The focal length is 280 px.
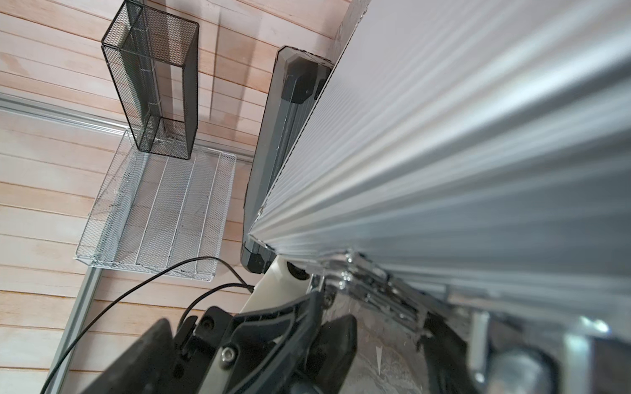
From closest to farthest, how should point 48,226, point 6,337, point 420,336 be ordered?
point 420,336
point 6,337
point 48,226

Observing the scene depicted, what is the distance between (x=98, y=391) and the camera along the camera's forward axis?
2.59 inches

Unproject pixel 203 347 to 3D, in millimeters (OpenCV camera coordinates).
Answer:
(-61, 75, 156)

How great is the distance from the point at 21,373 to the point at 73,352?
93 mm

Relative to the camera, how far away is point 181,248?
70.8 cm

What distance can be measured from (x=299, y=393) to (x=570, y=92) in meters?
0.110

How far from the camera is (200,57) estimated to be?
616 millimetres

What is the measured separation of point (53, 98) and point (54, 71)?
12.1cm

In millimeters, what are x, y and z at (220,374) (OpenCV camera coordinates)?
(-47, 80, 142)

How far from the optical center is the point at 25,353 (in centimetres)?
61.5

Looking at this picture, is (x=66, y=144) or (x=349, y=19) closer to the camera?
(x=349, y=19)

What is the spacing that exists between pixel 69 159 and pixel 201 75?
0.464m

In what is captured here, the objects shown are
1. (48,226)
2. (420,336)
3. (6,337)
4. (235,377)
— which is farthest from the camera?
(48,226)

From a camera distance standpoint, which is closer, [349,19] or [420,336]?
[420,336]

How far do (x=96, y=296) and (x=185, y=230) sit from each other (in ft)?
0.845

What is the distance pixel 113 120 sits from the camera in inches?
31.52

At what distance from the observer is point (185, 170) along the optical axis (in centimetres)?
76.9

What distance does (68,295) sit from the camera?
67.2cm

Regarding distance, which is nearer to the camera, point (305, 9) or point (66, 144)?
point (305, 9)

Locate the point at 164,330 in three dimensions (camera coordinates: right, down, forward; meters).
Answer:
(-0.048, 0.039, 0.089)

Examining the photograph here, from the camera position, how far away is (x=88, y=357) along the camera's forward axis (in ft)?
2.145

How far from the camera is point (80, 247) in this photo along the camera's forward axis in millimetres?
623

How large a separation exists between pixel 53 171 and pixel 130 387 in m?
0.955
